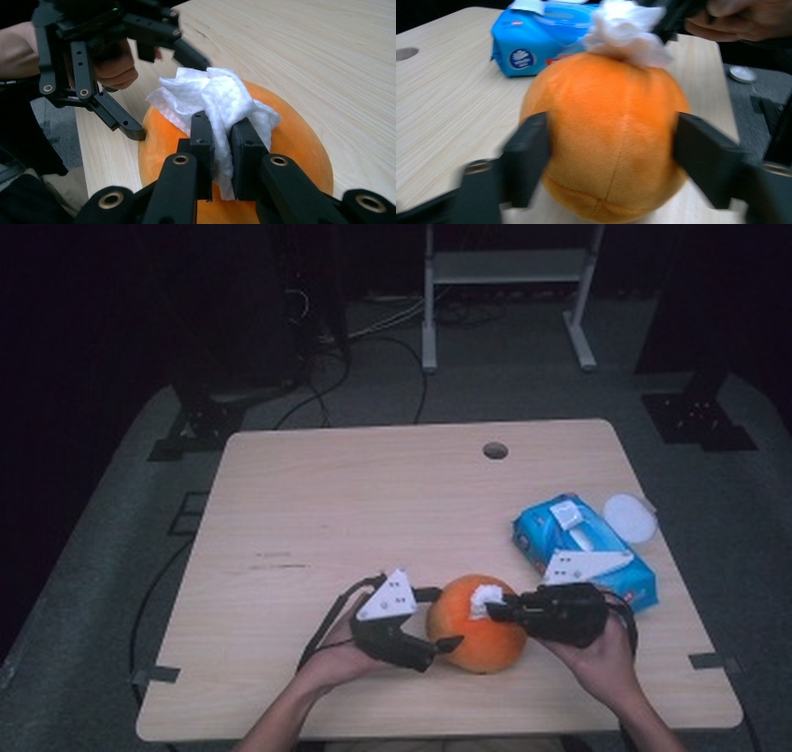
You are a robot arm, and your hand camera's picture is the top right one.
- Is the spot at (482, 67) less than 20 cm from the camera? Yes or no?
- No
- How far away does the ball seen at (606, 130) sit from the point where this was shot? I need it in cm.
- 8.4 cm
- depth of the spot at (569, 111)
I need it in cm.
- 8.8 cm
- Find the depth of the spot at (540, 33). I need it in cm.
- 26.0 cm
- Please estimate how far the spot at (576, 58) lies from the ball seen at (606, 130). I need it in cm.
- 4.4 cm
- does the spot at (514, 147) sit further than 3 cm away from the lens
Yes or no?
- Yes
